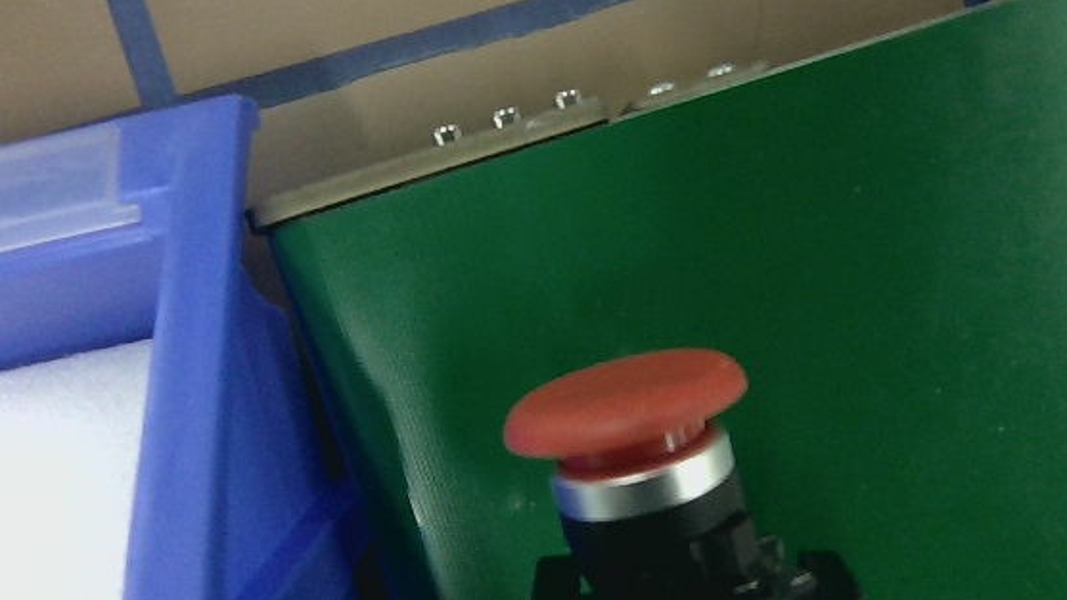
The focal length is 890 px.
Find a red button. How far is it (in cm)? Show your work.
Pixel: (648, 399)
Edge pixels: (506, 426), (745, 388)
Span in pixels = √((745 − 506)² + (426 − 388)²) = 242 px
Actual span ≈ 4.0 cm
Depth = focal length × actual span / span in pixels = 890 × 4.0 / 242 = 14.7 cm
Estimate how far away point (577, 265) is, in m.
0.20
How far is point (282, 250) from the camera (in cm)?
19.1
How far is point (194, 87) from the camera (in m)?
0.25
